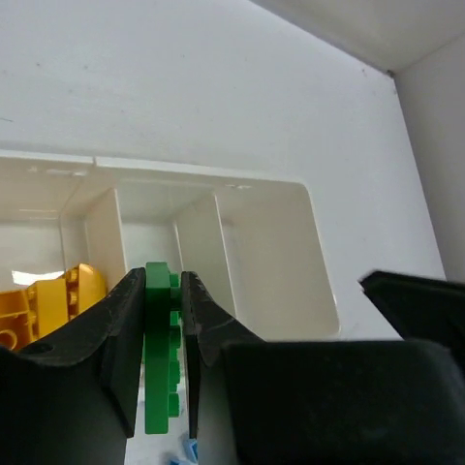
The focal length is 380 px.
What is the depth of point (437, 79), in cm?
71.2
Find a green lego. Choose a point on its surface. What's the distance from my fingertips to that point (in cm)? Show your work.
Where the fingertips would meet: pixel (169, 279), depth ≈ 14.9 cm
Green lego: pixel (164, 339), depth ≈ 13.9 cm
Ahead = object depth − fingertip depth = 13.9 − 14.9 = -1.0 cm
Right of the fingertips ≈ -0.2 cm
Down from the fingertips ≈ 2.1 cm
Straight-line distance = √(ahead² + right² + down²) = √((-1.0)² + (-0.2)² + 2.1²) = 2.3 cm
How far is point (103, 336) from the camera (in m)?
0.083
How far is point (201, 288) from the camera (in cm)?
12.2
